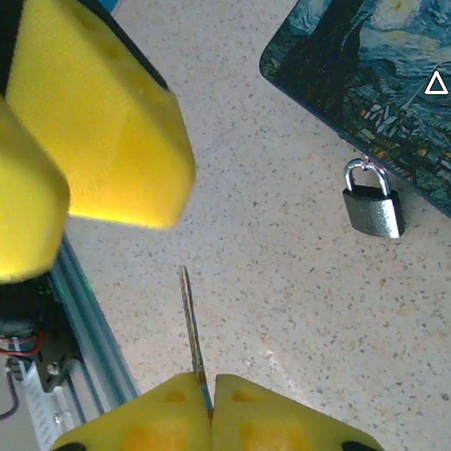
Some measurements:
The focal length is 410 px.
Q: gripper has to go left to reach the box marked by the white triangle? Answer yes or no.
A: No
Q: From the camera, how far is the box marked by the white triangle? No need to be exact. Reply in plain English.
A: The camera is 0.17 m from the box marked by the white triangle.
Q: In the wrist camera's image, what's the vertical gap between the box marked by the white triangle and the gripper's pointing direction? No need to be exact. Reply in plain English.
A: A correction of 0.06 m up.
